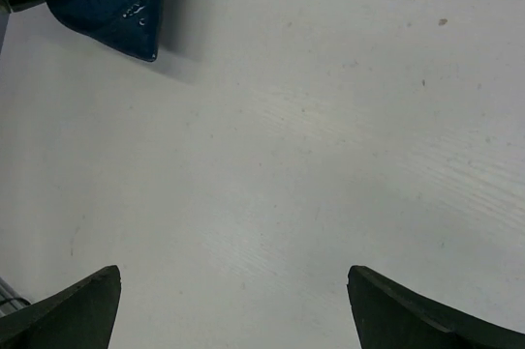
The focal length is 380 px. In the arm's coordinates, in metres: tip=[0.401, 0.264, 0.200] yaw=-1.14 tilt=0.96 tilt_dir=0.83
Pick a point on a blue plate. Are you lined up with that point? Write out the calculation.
Blue plate: at (111, 15)
Where the gripper would land, going straight down: (348, 245)
Offset right in the image: about -0.213 m
Offset up in the image: about 0.227 m
Image right, in the arm's axes = (cos(yaw), sin(yaw)) = (cos(-1.14), sin(-1.14)) = (0.418, -0.909)
Image up, in the arm's axes = (-sin(yaw), cos(yaw)) = (0.909, 0.418)
Move = offset right * image right + offset up * image up = -0.213 * (0.418, -0.909) + 0.227 * (0.909, 0.418) = (0.117, 0.289) m
Target = tip + move = (0.401, 0.264) + (0.117, 0.289) = (0.518, 0.553) m
Distance to move = sqrt(0.117^2 + 0.289^2) = 0.312 m
Lined up (within 0.02 m)? 0.312 >= 0.02, so no
